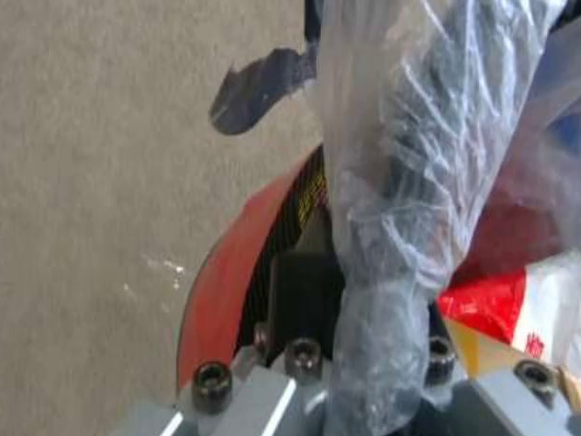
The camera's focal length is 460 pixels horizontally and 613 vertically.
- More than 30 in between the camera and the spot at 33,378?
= No
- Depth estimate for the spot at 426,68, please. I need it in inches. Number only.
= 3.2
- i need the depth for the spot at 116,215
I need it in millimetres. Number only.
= 486
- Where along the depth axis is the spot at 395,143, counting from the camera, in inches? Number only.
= 3.3
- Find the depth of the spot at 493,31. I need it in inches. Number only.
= 3.3
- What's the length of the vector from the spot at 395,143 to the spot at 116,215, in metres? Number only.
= 0.449
